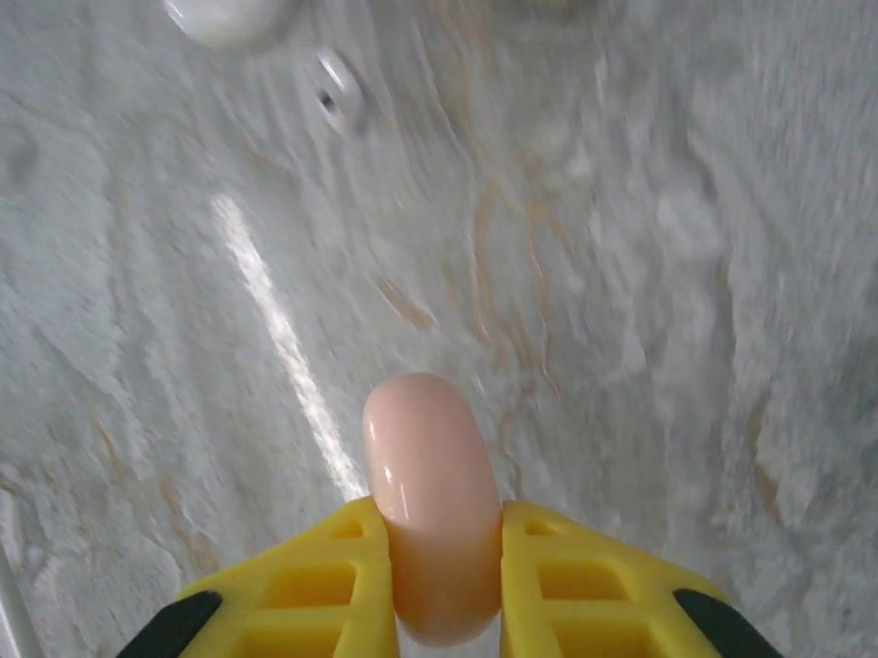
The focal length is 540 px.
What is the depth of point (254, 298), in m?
0.19
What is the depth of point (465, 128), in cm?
17.7
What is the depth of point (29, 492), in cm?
21.4
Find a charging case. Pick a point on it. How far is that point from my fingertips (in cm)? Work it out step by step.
Where the fingertips would meet: pixel (446, 532), depth ≈ 9.3 cm
Charging case: pixel (425, 446), depth ≈ 8.8 cm
Ahead = object depth - fingertip depth = 8.8 - 9.3 = -0.5 cm
Right of the fingertips ≈ -0.3 cm
Down from the fingertips ≈ -1.6 cm
Distance = √(ahead² + right² + down²) = √((-0.5)² + (-0.3)² + (-1.6)²) = 1.7 cm
